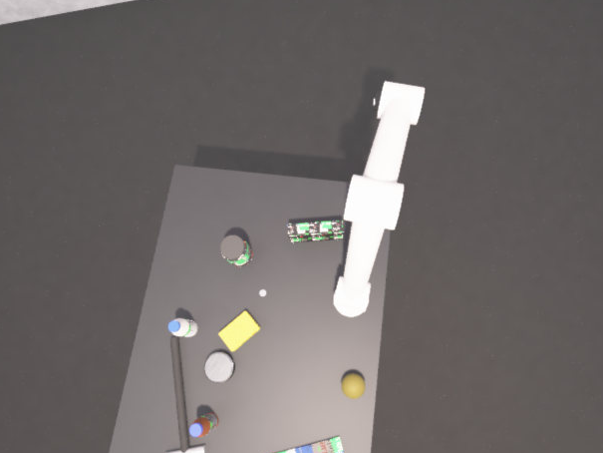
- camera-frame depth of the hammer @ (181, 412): 1.2 m
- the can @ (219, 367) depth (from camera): 1.2 m
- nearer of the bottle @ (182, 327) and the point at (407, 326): the bottle @ (182, 327)
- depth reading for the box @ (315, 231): 1.3 m
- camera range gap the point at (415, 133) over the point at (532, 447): 0.5 m
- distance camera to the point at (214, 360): 1.2 m
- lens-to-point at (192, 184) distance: 1.4 m
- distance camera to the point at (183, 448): 1.2 m
